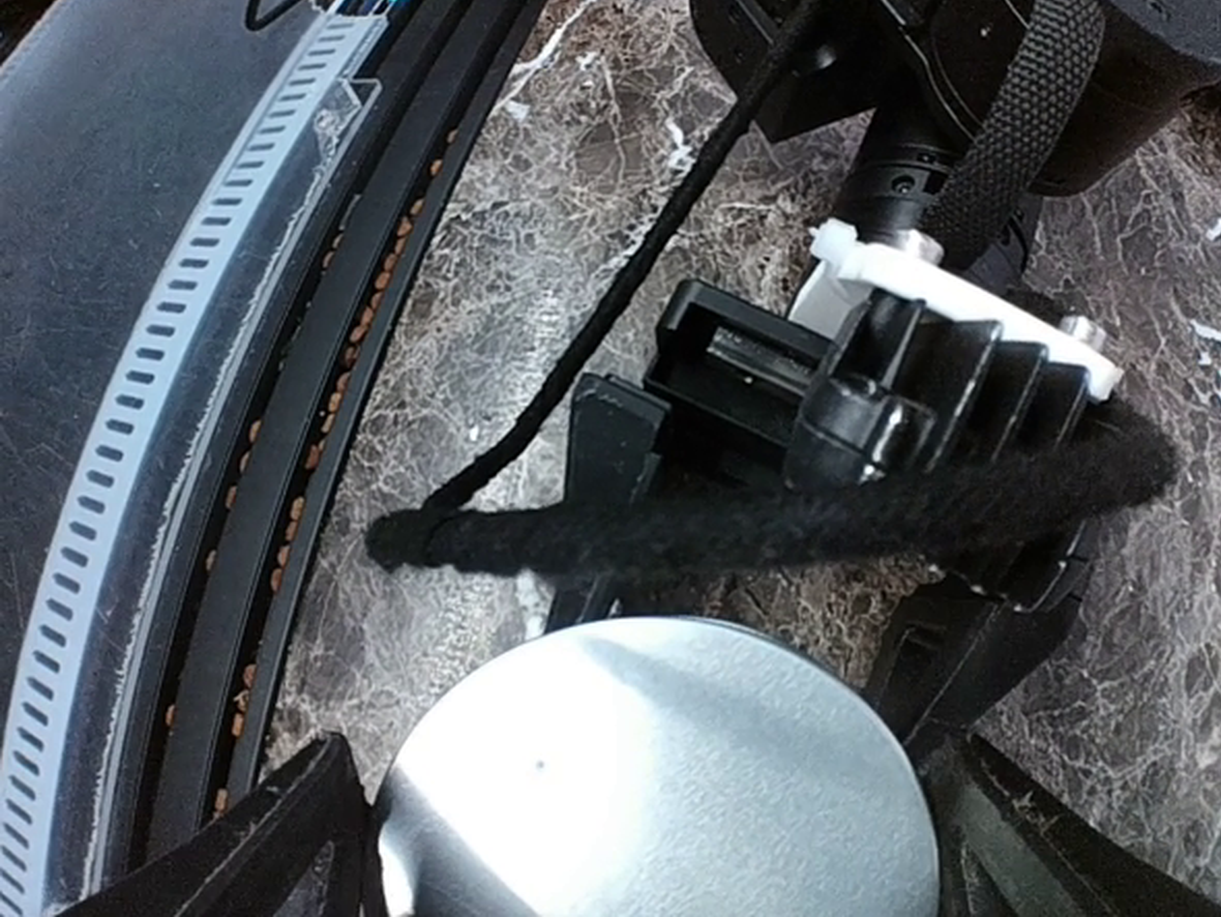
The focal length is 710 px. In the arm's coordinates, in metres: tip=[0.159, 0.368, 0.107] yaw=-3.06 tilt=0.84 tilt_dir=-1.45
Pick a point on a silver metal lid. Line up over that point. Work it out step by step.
Silver metal lid: at (673, 766)
Going straight down, the gripper lands at: (645, 781)
Offset right in the picture ≈ 0.004 m
Offset up in the picture ≈ 0.003 m
Picture right, in the arm's axes = (cos(yaw), sin(yaw)) = (cos(-3.06), sin(-3.06)) = (-0.997, -0.082)
Picture up, in the arm's axes = (-sin(yaw), cos(yaw)) = (0.082, -0.997)
Move = offset right × picture right + offset up × picture up = 0.004 × (-0.997, -0.082) + 0.003 × (0.082, -0.997) = (-0.004, -0.003) m
Target = tip + move = (0.159, 0.368) + (-0.004, -0.003) = (0.155, 0.365) m
Distance to move = √((-0.004)² + (-0.003)²) = 0.005 m
Lined up to begin with (within 0.02 m)? 0.005 < 0.02, so yes
